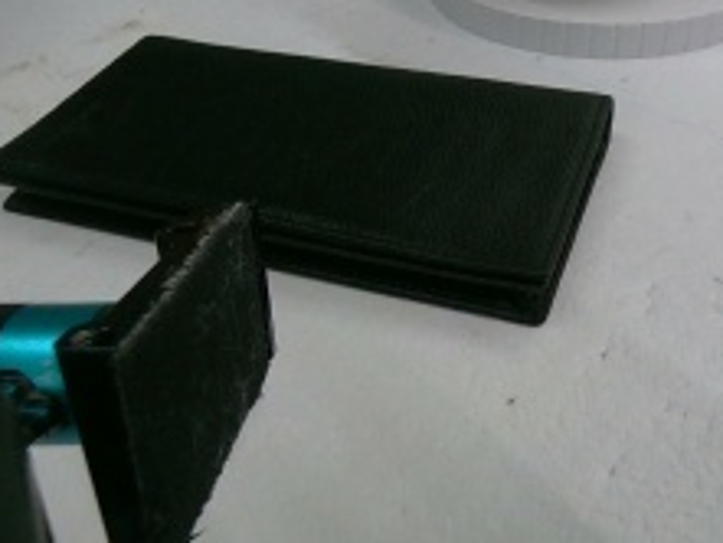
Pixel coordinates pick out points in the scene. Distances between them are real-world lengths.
**Question:** What's the as-the-crow-flies distance from pixel column 502, row 492 to pixel column 27, row 93?
**Answer:** around 26.3 cm

**Question:** Depth order question: does pixel column 155, row 482 come after pixel column 27, row 93 going away from the camera?
**Answer:** no

**Question:** Figure out the depth difference between pixel column 390, row 89 and the closer pixel column 701, row 430
**Answer:** around 9.0 cm

**Question:** Work out how far pixel column 341, row 384 is from the camera's viewpoint.
**Answer:** around 18.0 cm

**Question:** From where this photo was taken, how far away is pixel column 502, row 492?
**Answer:** around 15.1 cm

**Question:** How far away does pixel column 400, row 237 sit from the point where this was shot?
**Answer:** around 19.1 cm

**Question:** Taking depth into account, what's the distance between pixel column 155, row 482 and pixel column 400, row 237?
**Answer:** around 12.0 cm

